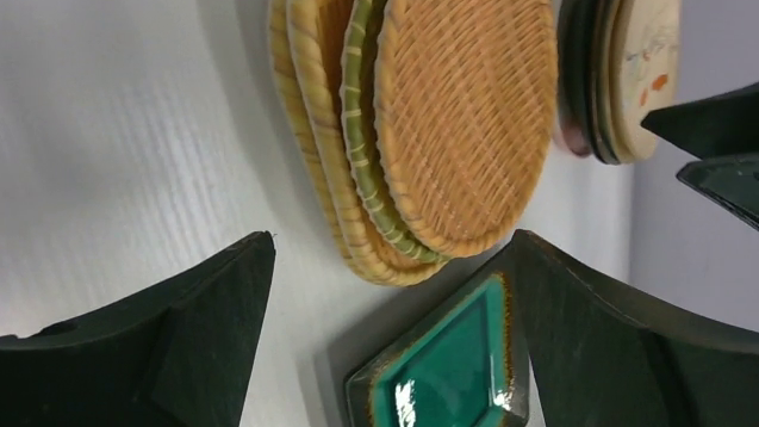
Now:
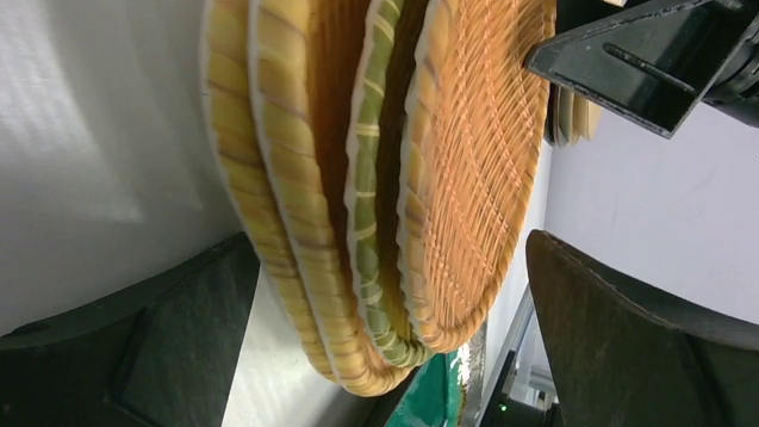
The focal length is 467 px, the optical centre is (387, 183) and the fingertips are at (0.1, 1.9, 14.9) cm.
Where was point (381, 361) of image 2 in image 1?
[396, 254]
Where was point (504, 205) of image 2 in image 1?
[513, 174]
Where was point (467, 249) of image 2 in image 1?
[468, 192]
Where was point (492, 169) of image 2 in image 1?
[498, 140]
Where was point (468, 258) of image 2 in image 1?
[469, 199]
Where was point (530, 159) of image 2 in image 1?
[541, 142]
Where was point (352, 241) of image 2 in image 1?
[344, 119]
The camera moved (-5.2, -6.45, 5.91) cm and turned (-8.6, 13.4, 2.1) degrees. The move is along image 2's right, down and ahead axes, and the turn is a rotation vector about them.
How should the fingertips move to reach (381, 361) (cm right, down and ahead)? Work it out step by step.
Same point in image 1: (396, 254)
Lens distortion: small
Corrected for the turn = (396, 254) rotated by (8.6, -13.4, -2.1) degrees = (287, 186)
Parallax in y = 186 - 361 = -175 px
Pixels from centre = 186 - 183 = 3 px
Depth = (focal length * move down - pixels from centre * move ahead) / parallax = (467 * (-6.45) - 3 * 5.91) / (-175) = (-3012.15 - 17.73) / (-175) = -3029.88 / (-175) = 17.3 cm
Right of the camera = (x - centre x) * depth / focal length = (381 - 387) * 17.3 / 467 = -0.2 cm
Down from the camera = (y - centre y) * depth / focal length = (361 - 183) * 17.3 / 467 = 6.6 cm
From the fingertips = (right, down, depth) - fingertips = (-0.2, 6.6, 17.3) - (0.1, 1.9, 14.9) = (-0.3, 4.7, 2.4) cm
If I closed now, would that point be between the fingertips? no
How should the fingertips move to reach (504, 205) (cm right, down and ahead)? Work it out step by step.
Same point in image 1: (513, 174)
Lens distortion: small
Corrected for the turn = (513, 174) rotated by (8.6, -13.4, -2.1) degrees = (400, 102)
Parallax in x = 400 - 504 = -104 px
Pixels from centre = 400 - 387 = 13 px
Depth = (focal length * move right - pixels from centre * move ahead) / parallax = (467 * (-5.2) - 13 * 5.91) / (-104) = (-2428.4 - 76.83) / (-104) = -2505.23 / (-104) = 24.1 cm
Right of the camera = (x - centre x) * depth / focal length = (504 - 387) * 24.1 / 467 = 6.0 cm
Down from the camera = (y - centre y) * depth / focal length = (205 - 183) * 24.1 / 467 = 1.1 cm
From the fingertips = (right, down, depth) - fingertips = (6.0, 1.1, 24.1) - (0.1, 1.9, 14.9) = (5.9, -0.8, 9.2) cm
If I closed now, would that point be between the fingertips? no
